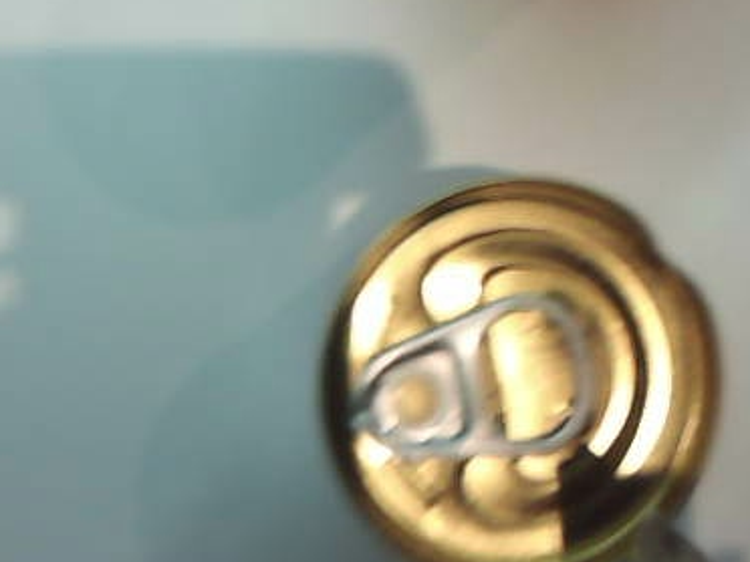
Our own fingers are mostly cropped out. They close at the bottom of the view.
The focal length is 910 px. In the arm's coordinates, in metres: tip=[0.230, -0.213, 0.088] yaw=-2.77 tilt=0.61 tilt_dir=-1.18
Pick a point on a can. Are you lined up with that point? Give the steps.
Can: at (523, 361)
Spot straight below the gripper: (302, 439)
Offset right in the picture ≈ 0.032 m
Offset up in the picture ≈ 0.016 m
Picture right, in the arm's axes = (cos(yaw), sin(yaw)) = (cos(-2.77), sin(-2.77)) = (-0.932, -0.363)
Picture up, in the arm's axes = (-sin(yaw), cos(yaw)) = (0.363, -0.932)
Move = offset right · picture right + offset up · picture up = 0.032 · (-0.932, -0.363) + 0.016 · (0.363, -0.932) = (-0.024, -0.027) m
Target = tip + move = (0.230, -0.213) + (-0.024, -0.027) = (0.206, -0.240) m
Length of the move = √((-0.024)² + (-0.027)²) = 0.036 m
Lined up (within 0.02 m)? 0.036 ≥ 0.02, so no
